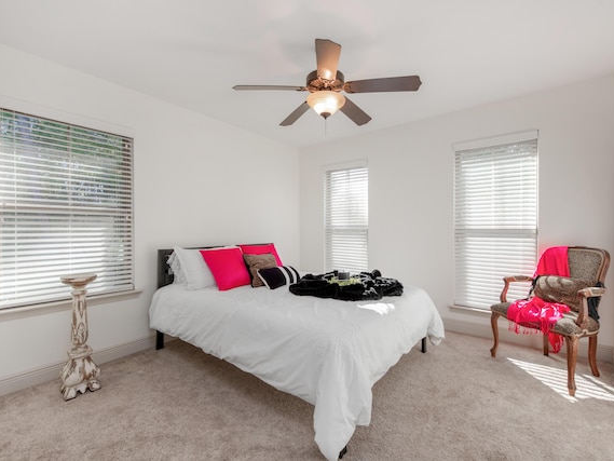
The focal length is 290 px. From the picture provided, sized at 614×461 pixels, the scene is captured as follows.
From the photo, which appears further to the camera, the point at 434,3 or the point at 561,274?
the point at 561,274

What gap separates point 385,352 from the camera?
1.97 meters

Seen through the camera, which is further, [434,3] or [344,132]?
[344,132]

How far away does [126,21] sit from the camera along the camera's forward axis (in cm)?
199

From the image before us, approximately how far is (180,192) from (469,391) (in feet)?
11.2

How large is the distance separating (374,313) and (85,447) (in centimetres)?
195

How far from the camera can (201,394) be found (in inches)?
88.1

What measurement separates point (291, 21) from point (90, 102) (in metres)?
2.07

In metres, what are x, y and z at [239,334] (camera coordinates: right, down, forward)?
(-0.51, 0.78, 2.18)

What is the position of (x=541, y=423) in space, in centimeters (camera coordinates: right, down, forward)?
(152, 125, 186)

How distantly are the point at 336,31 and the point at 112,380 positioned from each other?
10.8ft

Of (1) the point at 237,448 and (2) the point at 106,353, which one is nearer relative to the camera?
(1) the point at 237,448

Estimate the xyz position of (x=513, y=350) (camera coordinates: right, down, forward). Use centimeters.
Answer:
(213, 124, 297)

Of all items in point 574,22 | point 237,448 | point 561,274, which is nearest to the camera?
point 237,448

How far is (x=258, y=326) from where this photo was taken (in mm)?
2068

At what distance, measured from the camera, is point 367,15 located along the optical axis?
1913mm

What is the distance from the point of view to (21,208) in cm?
233

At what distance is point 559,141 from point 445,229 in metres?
1.39

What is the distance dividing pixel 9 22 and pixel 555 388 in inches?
190

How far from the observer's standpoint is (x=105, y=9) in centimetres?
189

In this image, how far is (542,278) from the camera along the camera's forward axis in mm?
2767

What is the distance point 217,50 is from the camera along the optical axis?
229 cm

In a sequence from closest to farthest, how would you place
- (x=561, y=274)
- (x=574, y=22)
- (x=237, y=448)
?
(x=237, y=448)
(x=574, y=22)
(x=561, y=274)
